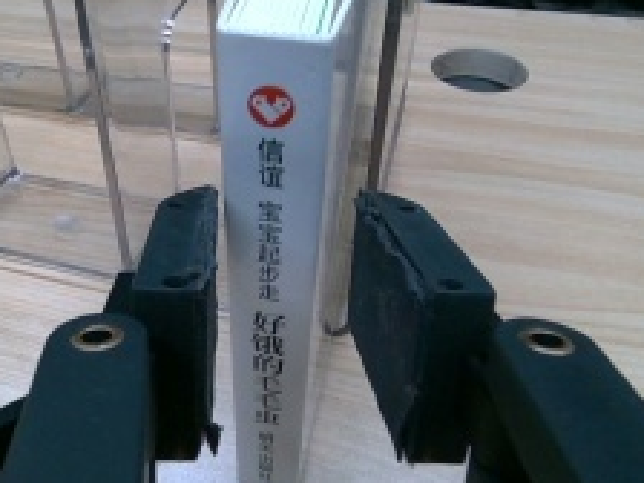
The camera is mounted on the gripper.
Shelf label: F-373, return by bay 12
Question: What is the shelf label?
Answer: The shelf label is F-373.

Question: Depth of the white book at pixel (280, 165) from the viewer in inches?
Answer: around 3.4 inches

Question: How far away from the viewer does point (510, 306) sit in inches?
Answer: around 8.9 inches

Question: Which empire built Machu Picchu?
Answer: The Inca Empire built Machu Picchu.

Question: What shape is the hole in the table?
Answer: Round

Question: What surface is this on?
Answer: A light wood-grain tabletop

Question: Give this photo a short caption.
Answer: Gripper closing in on a white book

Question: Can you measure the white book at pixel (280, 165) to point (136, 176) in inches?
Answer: around 4.9 inches

